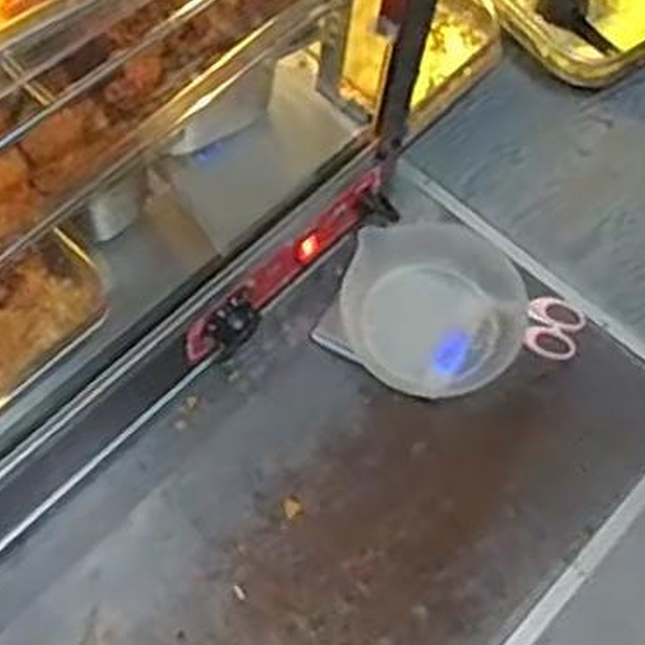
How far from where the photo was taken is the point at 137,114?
680 mm

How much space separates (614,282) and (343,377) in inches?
10.95

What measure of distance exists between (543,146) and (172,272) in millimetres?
402

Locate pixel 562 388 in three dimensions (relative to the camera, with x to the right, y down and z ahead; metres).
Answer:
(0.207, 0.057, 0.885)

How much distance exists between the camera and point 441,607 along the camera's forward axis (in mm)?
802

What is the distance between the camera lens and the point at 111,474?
0.837 m

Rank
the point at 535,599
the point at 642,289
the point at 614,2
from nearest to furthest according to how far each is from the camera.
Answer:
the point at 535,599
the point at 642,289
the point at 614,2

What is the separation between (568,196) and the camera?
3.259ft

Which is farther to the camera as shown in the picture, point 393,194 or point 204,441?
point 393,194

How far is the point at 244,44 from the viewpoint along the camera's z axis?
2.268 ft

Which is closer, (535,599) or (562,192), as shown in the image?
(535,599)

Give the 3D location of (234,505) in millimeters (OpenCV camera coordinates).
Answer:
(-73, 150, 822)

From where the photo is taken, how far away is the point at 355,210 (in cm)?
89.0

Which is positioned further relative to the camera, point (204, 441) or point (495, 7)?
point (495, 7)

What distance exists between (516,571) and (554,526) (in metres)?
0.050

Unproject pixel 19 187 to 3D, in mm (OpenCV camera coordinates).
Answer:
(-186, -83, 610)

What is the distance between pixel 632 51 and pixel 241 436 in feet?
1.810

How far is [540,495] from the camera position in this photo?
0.842 m

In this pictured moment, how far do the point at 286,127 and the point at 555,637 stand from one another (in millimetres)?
1037

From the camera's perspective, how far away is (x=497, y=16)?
1.007 metres

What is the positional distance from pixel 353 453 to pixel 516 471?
136 millimetres

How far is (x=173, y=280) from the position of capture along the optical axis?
0.846 metres

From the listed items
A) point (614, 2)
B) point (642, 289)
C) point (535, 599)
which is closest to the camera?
point (535, 599)
